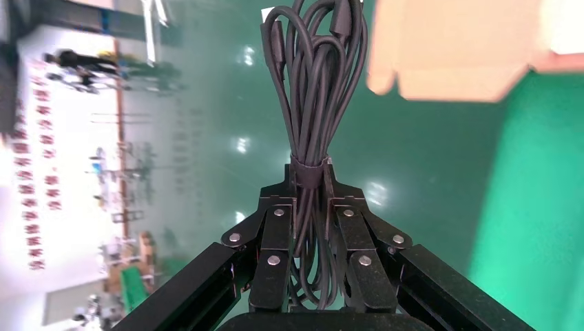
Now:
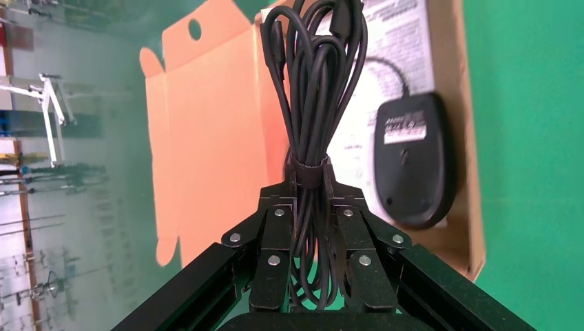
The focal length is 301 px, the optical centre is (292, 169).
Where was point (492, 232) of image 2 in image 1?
out of view
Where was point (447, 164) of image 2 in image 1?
out of view
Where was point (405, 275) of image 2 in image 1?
on the gripper
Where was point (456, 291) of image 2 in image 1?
on the gripper
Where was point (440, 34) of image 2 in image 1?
out of view
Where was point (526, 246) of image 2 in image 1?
out of view
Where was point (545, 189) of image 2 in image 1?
out of view
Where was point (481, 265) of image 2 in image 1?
out of view
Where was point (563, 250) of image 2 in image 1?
out of view
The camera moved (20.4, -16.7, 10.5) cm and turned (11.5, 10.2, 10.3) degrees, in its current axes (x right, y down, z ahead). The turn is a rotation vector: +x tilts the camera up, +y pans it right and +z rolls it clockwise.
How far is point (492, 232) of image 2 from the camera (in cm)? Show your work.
Match in image 1: out of view, so can't triangulate
Depth by eye ≈ 21.5 cm
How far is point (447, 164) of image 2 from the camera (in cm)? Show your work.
Match in image 1: out of view, so can't triangulate
Depth by eye ≈ 21.3 cm
